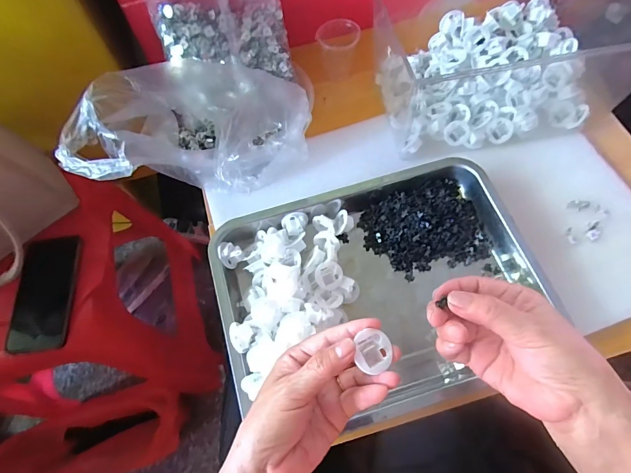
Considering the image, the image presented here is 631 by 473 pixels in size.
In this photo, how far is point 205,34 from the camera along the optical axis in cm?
54.3

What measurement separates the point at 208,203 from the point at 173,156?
0.09 m

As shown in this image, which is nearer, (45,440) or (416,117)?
(416,117)

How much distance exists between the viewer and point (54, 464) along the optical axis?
3.210 ft

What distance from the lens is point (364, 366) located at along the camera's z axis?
275 millimetres

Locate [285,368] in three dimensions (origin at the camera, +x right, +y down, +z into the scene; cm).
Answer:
(-2.5, 11.1, 29.7)

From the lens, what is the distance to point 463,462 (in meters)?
0.43

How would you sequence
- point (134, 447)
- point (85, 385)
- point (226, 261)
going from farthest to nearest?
point (85, 385) > point (134, 447) > point (226, 261)

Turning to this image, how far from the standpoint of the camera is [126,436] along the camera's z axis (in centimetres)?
91.7

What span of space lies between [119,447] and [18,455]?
244 millimetres

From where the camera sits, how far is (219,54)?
543mm

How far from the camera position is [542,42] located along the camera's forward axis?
538 mm

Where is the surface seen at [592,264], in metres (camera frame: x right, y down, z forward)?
(0.345, 0.036, 0.456)

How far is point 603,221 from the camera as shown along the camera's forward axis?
483mm

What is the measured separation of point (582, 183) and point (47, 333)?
2.977 feet

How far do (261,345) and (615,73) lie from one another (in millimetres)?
634

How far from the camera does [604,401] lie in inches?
9.43

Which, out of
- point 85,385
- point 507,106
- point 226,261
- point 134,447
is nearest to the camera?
point 226,261

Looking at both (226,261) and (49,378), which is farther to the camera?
(49,378)

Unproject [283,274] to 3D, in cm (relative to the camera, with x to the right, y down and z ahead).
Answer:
(-4.0, 4.7, 43.6)

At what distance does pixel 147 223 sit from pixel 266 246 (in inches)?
24.04

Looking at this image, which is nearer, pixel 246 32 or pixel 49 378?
pixel 246 32

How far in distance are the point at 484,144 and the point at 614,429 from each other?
403 millimetres
